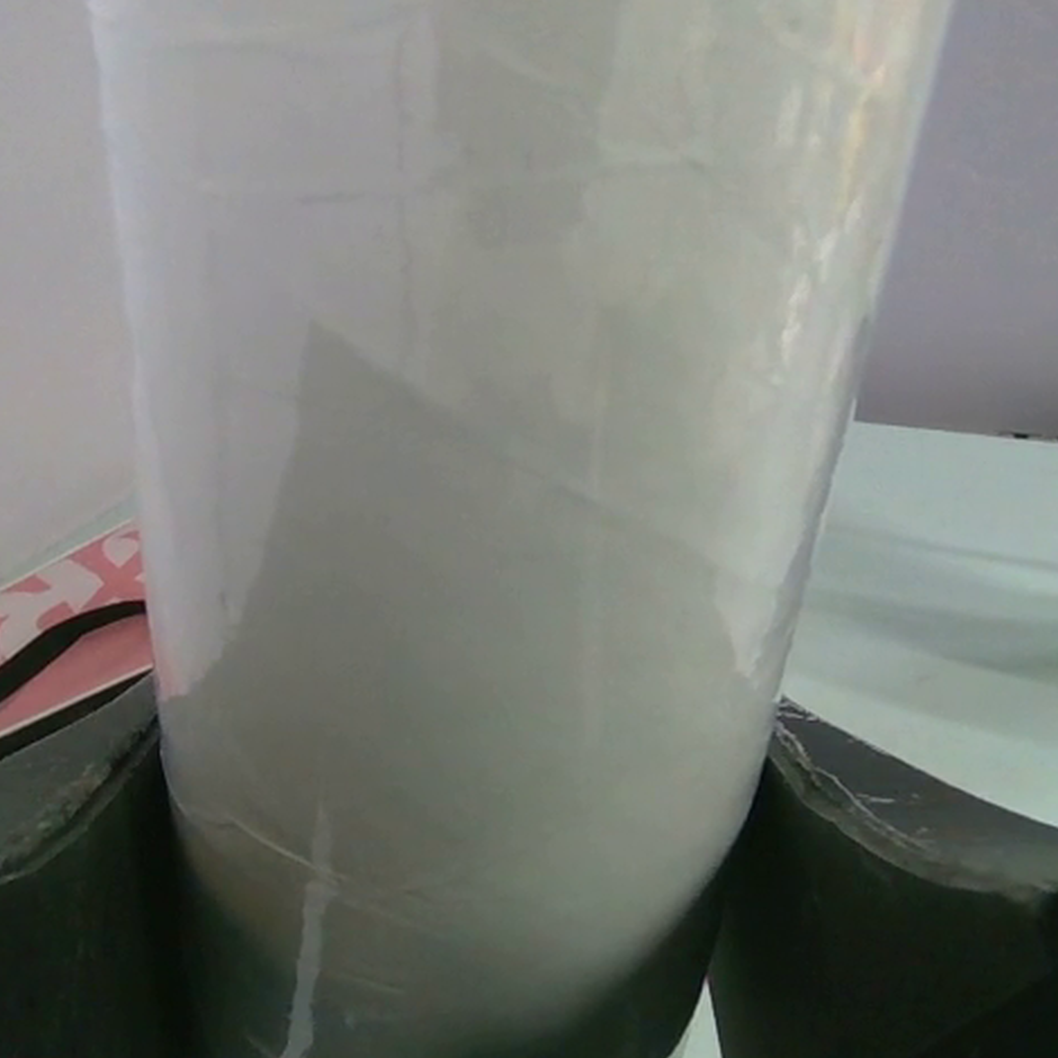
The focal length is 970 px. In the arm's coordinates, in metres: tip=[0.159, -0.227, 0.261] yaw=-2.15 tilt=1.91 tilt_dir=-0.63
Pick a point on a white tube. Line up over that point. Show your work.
White tube: pixel (505, 212)
Spot straight below the gripper: below the image
Error right in the image ~ 0.015 m
Error up in the image ~ -0.057 m (as if seen from straight overhead; perspective puts the point's pixel above the landing spot)
Image right, in the arm's axes = (cos(yaw), sin(yaw)) = (cos(-2.15), sin(-2.15)) = (-0.547, -0.837)
Image up, in the arm's axes = (-sin(yaw), cos(yaw)) = (0.837, -0.547)
Move = error right * image right + error up * image up = 0.015 * (-0.547, -0.837) + (-0.057) * (0.837, -0.547) = (-0.056, 0.019) m
Goal = tip + move = (0.159, -0.227) + (-0.056, 0.019) = (0.103, -0.208) m
Length of the move = sqrt((-0.056)**2 + 0.019**2) = 0.059 m
Lined up before moving (within 0.02 m)? 0.059 >= 0.02, so no
